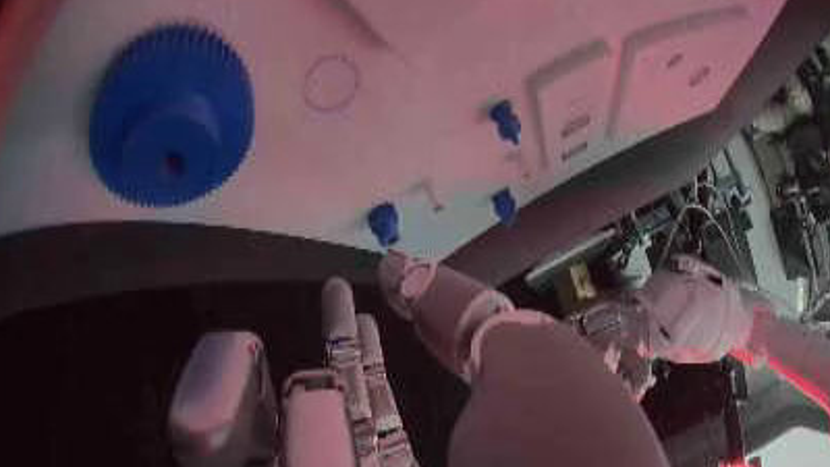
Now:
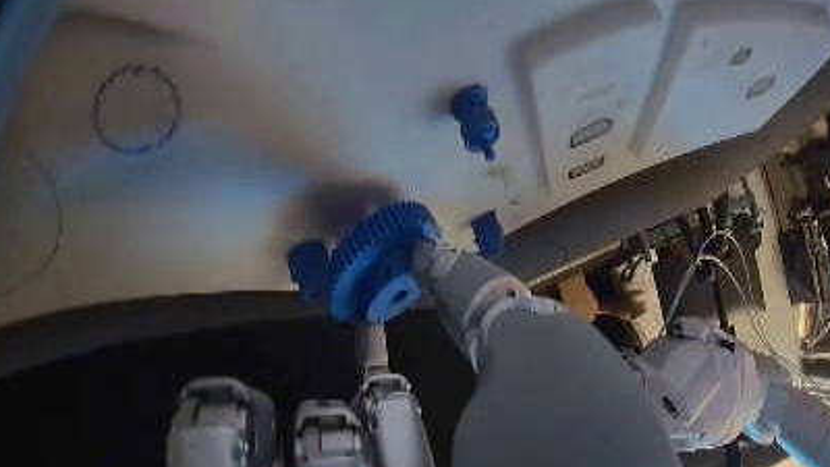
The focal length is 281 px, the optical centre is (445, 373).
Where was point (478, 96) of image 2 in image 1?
[506, 107]
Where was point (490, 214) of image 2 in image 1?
[506, 191]
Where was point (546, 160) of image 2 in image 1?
[547, 148]
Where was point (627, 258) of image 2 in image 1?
[623, 245]
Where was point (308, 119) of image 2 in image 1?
[412, 116]
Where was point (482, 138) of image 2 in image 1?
[511, 131]
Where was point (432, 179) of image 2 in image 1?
[471, 162]
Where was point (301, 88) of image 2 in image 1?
[414, 97]
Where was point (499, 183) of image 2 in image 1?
[515, 165]
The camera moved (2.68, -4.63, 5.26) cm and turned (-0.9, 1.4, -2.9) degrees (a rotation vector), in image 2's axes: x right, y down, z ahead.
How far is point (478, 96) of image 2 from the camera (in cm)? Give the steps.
Match in image 1: (506, 107)
Lens distortion: too large to triangulate
Estimated depth ≈ 7.9 cm
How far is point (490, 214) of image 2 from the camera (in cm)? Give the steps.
Match in image 1: (506, 191)
Lens distortion: too large to triangulate
Estimated depth ≈ 18.2 cm
